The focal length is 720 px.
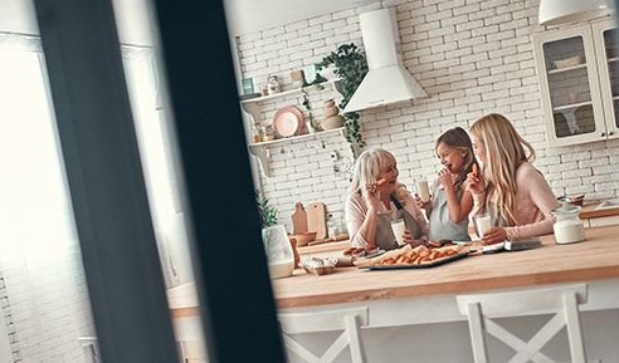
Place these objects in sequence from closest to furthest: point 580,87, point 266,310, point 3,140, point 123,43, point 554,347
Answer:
point 266,310 → point 123,43 → point 3,140 → point 554,347 → point 580,87

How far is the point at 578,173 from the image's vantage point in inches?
212

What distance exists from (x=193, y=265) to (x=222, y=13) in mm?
83

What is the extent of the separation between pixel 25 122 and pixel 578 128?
5.19 metres

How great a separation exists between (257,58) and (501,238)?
397 cm

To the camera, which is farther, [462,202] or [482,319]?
[462,202]

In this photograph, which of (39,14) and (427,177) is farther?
(427,177)

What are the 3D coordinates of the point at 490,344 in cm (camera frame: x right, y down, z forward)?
(70, 63, 282)

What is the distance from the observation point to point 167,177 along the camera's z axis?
0.91ft

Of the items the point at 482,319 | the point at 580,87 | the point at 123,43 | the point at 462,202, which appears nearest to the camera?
the point at 123,43

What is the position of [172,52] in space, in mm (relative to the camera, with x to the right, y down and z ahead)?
(-43, -41, 227)

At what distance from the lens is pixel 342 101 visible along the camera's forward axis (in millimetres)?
5878

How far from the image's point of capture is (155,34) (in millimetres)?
226

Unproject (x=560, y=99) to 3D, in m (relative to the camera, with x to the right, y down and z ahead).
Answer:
(1.80, -0.59, 5.31)

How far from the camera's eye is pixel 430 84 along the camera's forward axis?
18.9 feet

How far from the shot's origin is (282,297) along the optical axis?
2311 mm

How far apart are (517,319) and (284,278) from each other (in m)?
0.87

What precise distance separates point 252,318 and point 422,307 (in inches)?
84.0

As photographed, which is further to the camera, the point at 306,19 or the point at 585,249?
the point at 306,19

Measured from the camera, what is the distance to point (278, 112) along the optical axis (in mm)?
6129

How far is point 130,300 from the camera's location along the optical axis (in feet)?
0.77

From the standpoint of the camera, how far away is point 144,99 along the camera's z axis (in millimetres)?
426

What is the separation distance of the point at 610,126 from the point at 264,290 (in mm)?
5338
